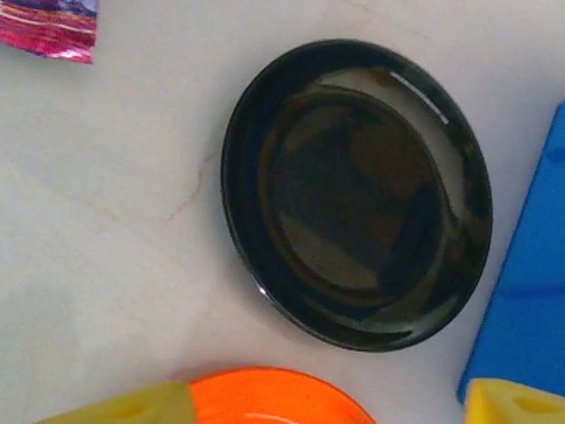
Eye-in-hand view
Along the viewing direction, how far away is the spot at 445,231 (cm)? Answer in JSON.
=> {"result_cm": 27.2}
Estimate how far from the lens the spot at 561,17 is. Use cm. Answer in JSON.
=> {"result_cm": 36.4}
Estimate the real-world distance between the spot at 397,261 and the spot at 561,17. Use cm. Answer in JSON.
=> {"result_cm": 23.8}
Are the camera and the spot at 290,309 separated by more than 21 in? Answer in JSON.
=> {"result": false}
